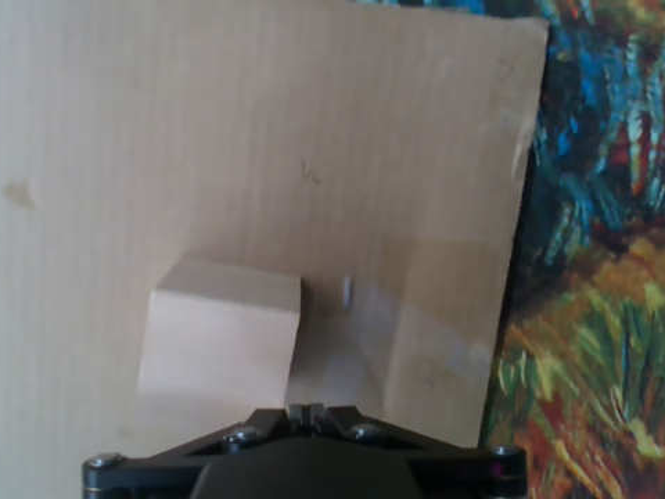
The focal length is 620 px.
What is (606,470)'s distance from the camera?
0.350 metres

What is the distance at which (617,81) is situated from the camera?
0.301 meters

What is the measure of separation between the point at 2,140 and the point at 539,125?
25.4 cm

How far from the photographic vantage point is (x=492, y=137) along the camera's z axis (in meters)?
0.299

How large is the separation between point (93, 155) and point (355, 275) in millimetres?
137

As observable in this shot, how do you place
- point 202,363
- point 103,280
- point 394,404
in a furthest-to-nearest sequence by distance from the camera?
point 394,404
point 103,280
point 202,363

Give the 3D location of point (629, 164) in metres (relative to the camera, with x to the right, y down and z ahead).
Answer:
(0.145, -0.042, 0.311)

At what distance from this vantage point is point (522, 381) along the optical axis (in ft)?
1.100

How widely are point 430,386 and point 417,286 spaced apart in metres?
0.055

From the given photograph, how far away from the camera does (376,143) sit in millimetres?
297

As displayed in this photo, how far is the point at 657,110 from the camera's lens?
306 mm

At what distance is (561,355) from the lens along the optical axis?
1.091 ft

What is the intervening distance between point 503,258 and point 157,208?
0.562 feet

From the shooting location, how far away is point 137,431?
0.323 meters

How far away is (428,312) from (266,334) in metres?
0.099

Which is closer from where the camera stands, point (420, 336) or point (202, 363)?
point (202, 363)

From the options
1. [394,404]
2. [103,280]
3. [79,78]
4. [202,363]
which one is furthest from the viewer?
[394,404]

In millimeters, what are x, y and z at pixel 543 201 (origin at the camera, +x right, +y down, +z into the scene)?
(105, -24, 314)

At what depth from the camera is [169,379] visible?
254 mm

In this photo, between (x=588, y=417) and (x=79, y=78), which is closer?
(x=79, y=78)

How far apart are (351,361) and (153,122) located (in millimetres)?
152

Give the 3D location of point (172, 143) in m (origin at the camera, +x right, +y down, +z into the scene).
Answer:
(-0.075, -0.050, 0.292)

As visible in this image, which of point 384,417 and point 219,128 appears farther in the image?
point 384,417
